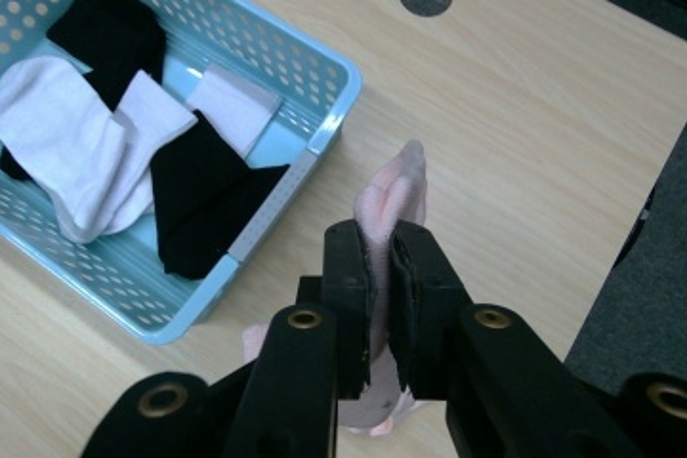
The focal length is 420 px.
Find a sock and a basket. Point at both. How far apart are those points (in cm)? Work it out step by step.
Sock: pixel (237, 105), depth ≈ 34.2 cm
Basket: pixel (224, 33), depth ≈ 32.4 cm
Gap in the image plane ≈ 5.2 cm
Depth gap = 34.2 − 32.4 = 1.8 cm
Total distance = √(gap in the image plane² + depth gap²) = √(5.2² + 1.8²) = 5.5 cm
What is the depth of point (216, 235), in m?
0.308
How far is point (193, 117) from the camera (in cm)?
31.9
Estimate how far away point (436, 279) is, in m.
0.078
